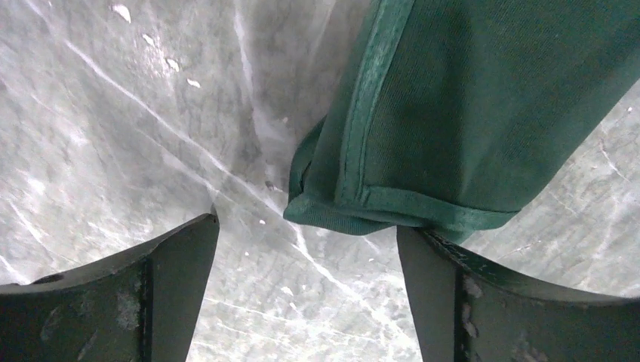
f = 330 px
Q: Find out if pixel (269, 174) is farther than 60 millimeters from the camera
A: Yes
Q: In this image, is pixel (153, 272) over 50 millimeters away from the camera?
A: Yes
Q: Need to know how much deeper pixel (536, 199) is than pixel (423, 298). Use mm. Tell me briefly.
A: By about 32 millimeters.
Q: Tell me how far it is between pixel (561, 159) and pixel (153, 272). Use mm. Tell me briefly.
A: Straight line: 141 millimeters.
